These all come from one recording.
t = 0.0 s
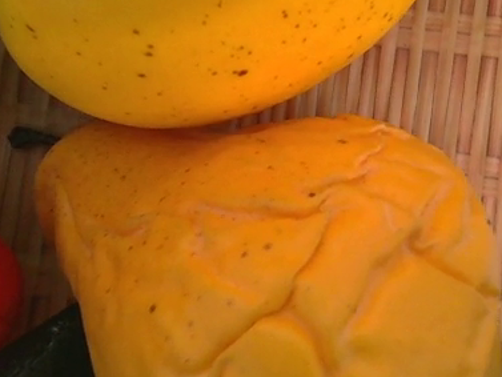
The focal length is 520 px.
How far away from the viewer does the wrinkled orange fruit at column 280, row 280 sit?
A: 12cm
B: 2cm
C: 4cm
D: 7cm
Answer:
D
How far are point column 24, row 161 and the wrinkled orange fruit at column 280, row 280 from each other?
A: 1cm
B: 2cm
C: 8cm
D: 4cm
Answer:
C
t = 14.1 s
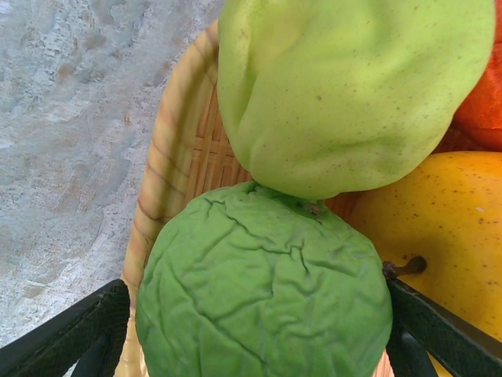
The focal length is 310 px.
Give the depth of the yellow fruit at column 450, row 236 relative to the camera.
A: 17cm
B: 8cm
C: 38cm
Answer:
B
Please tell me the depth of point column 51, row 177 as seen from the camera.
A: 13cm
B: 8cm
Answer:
A
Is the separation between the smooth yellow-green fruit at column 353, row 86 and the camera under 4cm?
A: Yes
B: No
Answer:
B
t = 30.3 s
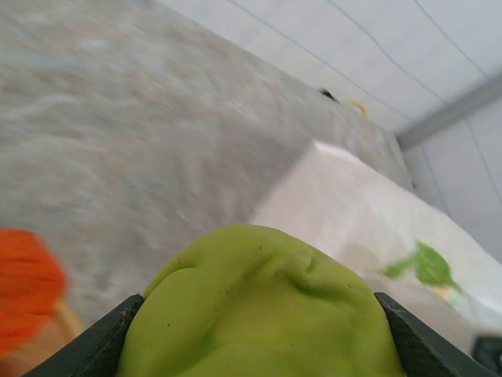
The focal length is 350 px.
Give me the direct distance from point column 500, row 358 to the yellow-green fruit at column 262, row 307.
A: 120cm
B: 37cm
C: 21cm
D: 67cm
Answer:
C
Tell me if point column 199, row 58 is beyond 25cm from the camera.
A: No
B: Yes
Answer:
B
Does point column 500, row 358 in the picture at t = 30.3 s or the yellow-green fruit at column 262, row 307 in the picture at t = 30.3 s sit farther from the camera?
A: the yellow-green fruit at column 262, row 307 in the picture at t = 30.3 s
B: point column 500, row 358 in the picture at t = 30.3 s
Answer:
B
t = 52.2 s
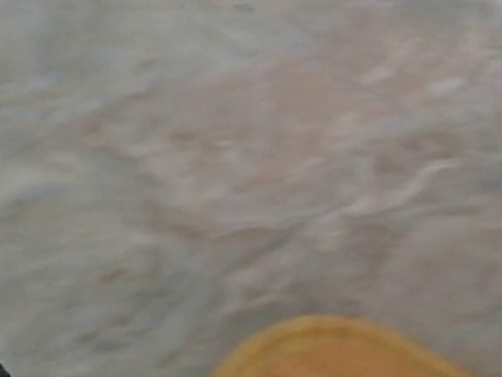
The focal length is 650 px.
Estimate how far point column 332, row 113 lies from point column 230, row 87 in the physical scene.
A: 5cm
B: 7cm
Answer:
B
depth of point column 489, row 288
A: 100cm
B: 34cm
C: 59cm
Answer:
B
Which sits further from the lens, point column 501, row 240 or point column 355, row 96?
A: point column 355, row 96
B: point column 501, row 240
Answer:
A
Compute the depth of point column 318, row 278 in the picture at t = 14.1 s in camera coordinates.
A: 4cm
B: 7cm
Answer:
B
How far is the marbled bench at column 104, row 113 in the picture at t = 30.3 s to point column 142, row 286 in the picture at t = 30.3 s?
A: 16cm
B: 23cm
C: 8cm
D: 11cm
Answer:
A
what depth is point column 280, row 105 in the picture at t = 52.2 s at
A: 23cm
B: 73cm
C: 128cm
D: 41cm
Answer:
D
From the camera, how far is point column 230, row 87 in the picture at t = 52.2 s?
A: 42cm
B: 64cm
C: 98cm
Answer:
A
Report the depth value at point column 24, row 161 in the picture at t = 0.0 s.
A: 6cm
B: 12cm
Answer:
B
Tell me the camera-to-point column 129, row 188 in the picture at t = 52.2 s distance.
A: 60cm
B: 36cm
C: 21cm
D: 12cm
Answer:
B
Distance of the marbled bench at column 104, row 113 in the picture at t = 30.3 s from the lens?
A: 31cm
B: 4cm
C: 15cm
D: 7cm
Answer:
A
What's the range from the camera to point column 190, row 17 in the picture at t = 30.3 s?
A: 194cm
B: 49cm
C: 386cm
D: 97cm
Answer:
B
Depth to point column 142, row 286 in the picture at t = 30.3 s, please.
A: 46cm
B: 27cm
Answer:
B
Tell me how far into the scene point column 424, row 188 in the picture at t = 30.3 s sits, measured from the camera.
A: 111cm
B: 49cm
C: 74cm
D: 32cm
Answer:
C
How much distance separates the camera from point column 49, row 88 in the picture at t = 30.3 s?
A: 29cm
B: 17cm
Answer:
A
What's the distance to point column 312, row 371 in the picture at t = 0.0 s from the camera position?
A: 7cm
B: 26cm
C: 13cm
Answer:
A
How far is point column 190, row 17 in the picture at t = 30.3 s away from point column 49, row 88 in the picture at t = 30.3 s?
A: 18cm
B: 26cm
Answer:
B
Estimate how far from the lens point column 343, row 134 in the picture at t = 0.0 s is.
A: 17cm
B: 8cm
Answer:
B
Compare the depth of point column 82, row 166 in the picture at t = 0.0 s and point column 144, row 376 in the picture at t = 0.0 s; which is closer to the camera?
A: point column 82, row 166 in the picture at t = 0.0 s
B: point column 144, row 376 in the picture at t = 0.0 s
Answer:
B
